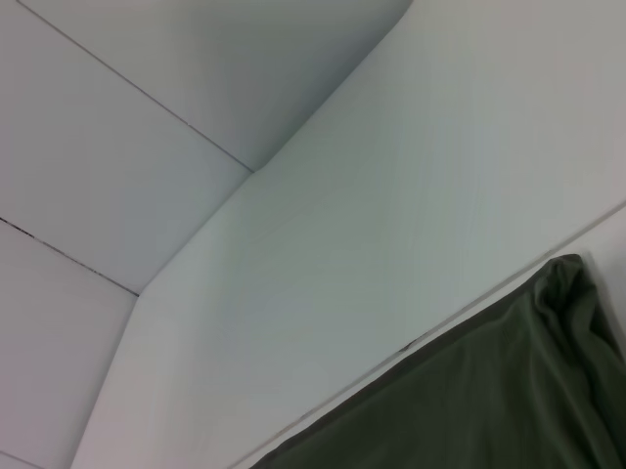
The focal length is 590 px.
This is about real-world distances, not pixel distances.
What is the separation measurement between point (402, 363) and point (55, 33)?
71.8 centimetres

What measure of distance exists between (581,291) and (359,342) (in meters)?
0.19

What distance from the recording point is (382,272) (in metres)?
0.49

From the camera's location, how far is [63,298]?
105.4 centimetres

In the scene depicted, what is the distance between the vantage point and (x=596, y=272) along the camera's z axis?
316 mm

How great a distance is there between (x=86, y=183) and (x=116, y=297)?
9.61 inches

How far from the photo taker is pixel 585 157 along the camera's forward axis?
14.63 inches

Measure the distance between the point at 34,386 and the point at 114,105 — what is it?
46.2cm

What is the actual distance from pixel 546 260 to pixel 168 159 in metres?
0.74

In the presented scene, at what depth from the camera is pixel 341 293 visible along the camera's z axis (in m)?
0.52

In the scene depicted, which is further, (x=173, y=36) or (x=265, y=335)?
(x=173, y=36)

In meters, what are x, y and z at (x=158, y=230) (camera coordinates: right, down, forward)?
(-0.286, -0.011, 1.064)

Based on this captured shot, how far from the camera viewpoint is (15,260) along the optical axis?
102.4cm

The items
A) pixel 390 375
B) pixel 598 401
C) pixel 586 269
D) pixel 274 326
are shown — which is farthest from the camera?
pixel 274 326

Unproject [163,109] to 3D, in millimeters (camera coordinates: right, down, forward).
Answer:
(-238, -195, 918)

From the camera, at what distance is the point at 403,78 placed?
701mm

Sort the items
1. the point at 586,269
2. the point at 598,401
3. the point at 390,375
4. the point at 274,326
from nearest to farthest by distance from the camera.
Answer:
the point at 598,401 → the point at 586,269 → the point at 390,375 → the point at 274,326

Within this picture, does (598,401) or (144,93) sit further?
(144,93)

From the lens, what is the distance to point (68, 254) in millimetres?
1091

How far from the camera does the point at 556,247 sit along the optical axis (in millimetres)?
349

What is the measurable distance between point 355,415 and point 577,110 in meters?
0.26

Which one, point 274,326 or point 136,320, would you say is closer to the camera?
point 274,326

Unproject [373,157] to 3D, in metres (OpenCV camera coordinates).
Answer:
(0.059, -0.085, 0.638)
